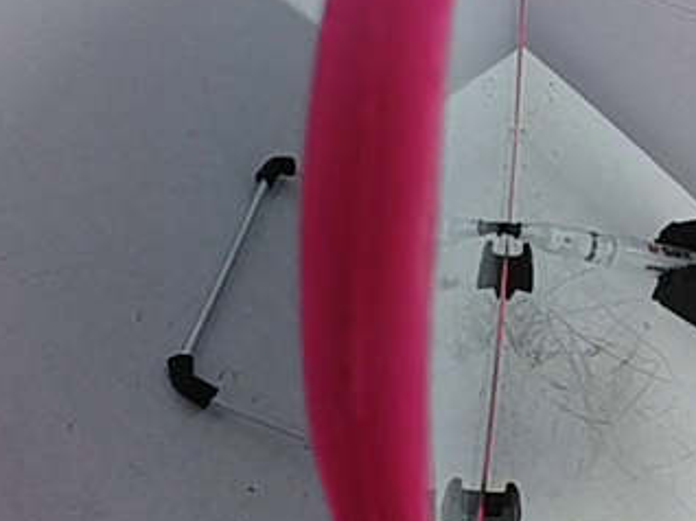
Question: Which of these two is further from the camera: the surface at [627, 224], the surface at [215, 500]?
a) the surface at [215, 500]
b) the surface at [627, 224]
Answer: b

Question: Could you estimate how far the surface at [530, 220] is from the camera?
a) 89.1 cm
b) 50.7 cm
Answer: b

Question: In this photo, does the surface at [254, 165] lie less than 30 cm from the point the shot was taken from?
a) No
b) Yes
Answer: a

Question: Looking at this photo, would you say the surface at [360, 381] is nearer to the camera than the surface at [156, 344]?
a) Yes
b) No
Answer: a

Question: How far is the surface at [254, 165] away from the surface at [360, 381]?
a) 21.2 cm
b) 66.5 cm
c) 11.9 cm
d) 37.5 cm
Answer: d

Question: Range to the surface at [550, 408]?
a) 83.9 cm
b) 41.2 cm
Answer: b

